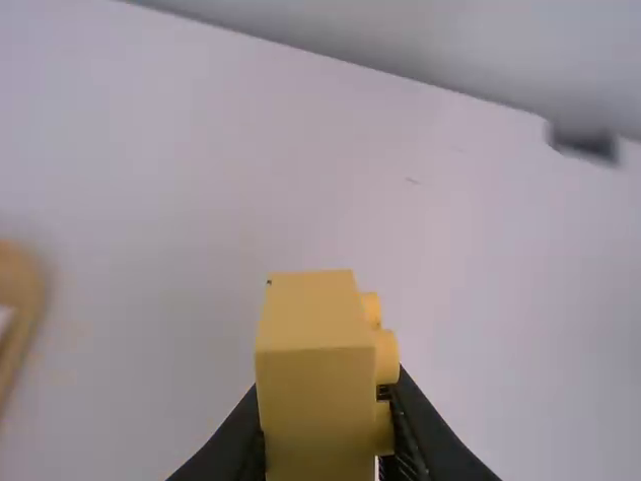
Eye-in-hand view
Question: what is distance of the yellow block at (315, 397) to the camera
(Unit: cm) Return JSON.
Answer: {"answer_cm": 6}

Question: Could you figure out which of the surface at (82, 39) and the surface at (19, 369) is farther away? Return JSON.
Answer: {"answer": "surface at (82, 39)"}

Question: how much deeper in the frame is the surface at (307, 115) than the surface at (85, 354)
(Unit: cm) Return JSON.
Answer: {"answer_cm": 7}

Question: If I'm looking through this camera, how far away is the surface at (596, 422) in cm? Return JSON.
Answer: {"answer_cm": 26}

Question: Please report the distance between the lens and the surface at (126, 66). (Unit: cm) Return JSON.
Answer: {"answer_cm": 28}

